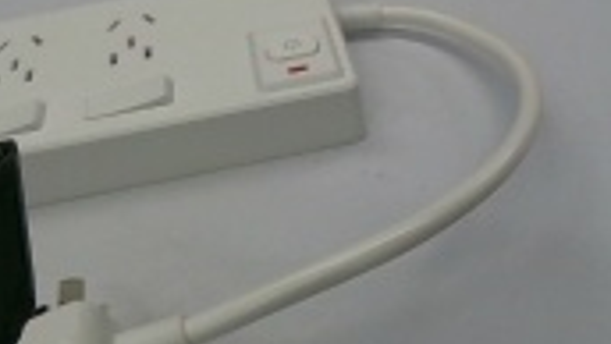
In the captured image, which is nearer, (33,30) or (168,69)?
(168,69)

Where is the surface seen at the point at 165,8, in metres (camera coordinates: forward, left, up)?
(0.301, 0.055, 0.065)

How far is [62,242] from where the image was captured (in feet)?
0.824

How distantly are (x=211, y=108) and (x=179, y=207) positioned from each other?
0.035m

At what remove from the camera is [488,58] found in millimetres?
292

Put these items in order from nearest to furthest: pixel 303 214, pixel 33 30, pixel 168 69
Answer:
pixel 303 214 < pixel 168 69 < pixel 33 30

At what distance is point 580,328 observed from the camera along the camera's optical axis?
20.5 cm

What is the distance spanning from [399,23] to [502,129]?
0.067m

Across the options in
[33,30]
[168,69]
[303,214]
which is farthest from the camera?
[33,30]

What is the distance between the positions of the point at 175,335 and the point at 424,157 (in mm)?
110

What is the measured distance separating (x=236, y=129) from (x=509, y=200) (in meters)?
0.091

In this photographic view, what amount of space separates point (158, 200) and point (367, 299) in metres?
0.082

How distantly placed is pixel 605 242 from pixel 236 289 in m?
0.108

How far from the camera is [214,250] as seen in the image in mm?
241

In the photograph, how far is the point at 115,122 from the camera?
0.254 meters

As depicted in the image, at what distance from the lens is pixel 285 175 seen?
0.856 feet

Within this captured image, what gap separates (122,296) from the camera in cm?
23.3

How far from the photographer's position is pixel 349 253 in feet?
0.607

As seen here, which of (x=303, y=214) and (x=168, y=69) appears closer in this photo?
(x=303, y=214)

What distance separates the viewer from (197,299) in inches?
9.00

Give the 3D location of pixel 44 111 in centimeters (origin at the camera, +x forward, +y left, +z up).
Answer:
(26.1, 8.8, 2.1)

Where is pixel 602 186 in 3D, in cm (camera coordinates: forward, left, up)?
(23.9, -9.2, -0.4)
